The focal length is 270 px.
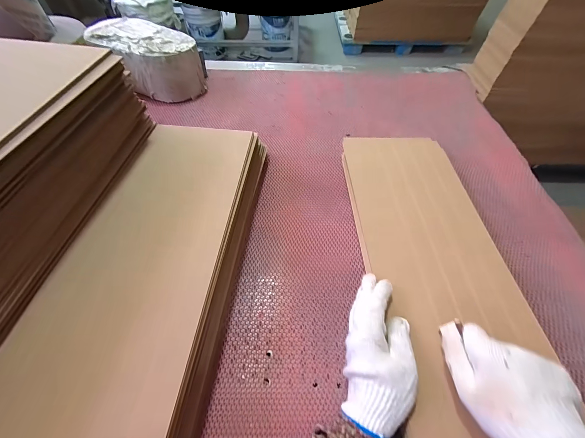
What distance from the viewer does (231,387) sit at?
342 millimetres

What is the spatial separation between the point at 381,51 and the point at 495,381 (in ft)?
7.923

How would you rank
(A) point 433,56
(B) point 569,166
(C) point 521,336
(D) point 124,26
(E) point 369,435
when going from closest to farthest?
(E) point 369,435 → (C) point 521,336 → (D) point 124,26 → (B) point 569,166 → (A) point 433,56

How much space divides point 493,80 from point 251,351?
125.2 centimetres

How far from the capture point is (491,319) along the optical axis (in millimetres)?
356

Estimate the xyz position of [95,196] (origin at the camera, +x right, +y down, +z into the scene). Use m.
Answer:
(-0.287, -0.032, 0.387)

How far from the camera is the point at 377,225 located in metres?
0.444

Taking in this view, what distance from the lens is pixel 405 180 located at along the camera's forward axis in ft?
1.602

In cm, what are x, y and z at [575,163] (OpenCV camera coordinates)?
(132.9, -26.1, 124.5)

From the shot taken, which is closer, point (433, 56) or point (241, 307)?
point (241, 307)

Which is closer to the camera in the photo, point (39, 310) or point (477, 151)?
point (39, 310)

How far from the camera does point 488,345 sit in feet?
0.895

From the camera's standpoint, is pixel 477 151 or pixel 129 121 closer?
pixel 129 121

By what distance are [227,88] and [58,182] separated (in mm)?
515

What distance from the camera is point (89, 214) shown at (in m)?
0.376

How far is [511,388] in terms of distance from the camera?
24.5 cm

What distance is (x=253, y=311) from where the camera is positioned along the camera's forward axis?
39.9 centimetres

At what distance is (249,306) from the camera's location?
0.403m

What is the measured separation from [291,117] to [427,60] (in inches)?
81.78

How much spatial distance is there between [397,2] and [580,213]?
5.586 ft

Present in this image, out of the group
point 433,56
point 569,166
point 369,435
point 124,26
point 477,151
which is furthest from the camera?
point 433,56

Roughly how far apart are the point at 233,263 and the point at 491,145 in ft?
2.047

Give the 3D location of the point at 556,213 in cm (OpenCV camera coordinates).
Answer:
(48.9, -1.0, 49.1)
